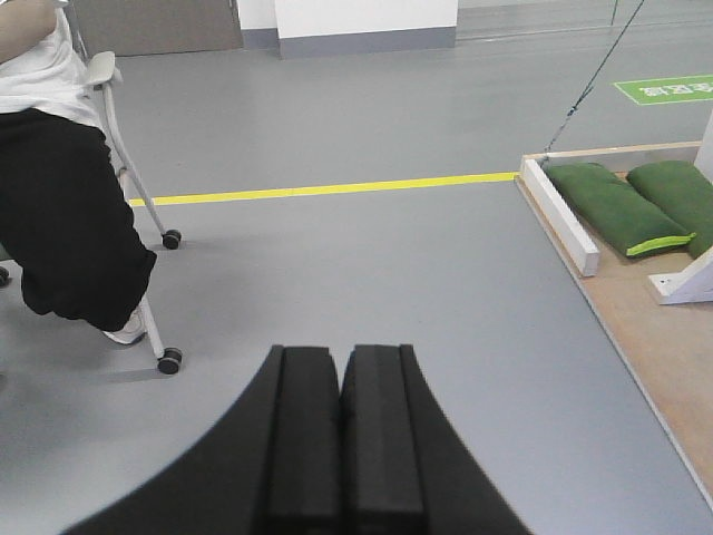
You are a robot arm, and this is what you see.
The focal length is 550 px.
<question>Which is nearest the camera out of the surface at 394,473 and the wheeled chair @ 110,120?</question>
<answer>the surface at 394,473</answer>
